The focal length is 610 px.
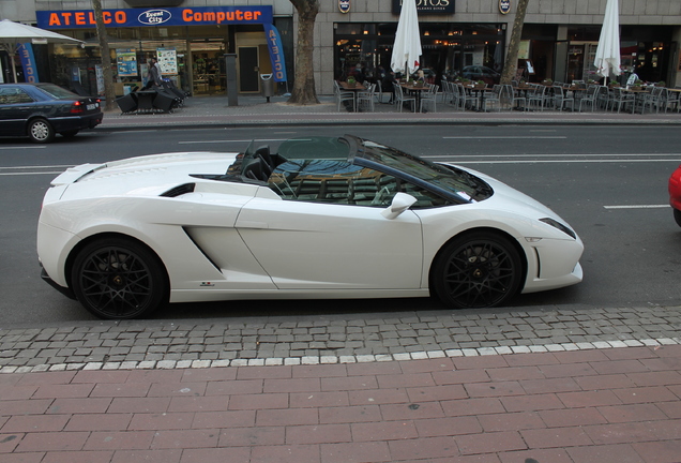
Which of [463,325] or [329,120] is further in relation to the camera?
[329,120]

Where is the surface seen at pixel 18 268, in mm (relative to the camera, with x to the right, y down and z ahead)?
(-3043, 349, 5766)

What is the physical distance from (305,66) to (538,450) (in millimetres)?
20389

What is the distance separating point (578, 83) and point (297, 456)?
22.8m

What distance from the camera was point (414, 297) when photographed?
16.0 feet

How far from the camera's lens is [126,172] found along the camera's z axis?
500 cm

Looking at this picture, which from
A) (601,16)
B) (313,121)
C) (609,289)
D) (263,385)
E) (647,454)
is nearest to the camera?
(647,454)

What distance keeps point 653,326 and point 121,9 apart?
1091 inches

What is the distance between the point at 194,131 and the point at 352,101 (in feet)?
22.0

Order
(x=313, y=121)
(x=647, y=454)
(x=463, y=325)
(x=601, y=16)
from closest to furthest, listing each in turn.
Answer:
(x=647, y=454) < (x=463, y=325) < (x=313, y=121) < (x=601, y=16)

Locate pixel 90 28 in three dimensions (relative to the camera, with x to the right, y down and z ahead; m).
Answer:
(-11.29, -9.16, 27.52)

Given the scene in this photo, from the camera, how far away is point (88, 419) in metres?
3.09

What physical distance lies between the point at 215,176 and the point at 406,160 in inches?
64.2

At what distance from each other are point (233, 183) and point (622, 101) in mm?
20844

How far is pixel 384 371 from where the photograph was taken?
356cm

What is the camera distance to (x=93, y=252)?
4.37 metres

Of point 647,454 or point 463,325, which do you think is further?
point 463,325

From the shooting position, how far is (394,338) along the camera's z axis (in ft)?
13.3

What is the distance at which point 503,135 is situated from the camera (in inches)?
623

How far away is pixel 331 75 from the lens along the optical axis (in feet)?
92.0

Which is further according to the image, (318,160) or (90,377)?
(318,160)

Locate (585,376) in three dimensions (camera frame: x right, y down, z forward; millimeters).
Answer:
(1401, 831, 3490)

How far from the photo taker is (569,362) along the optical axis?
3652 millimetres
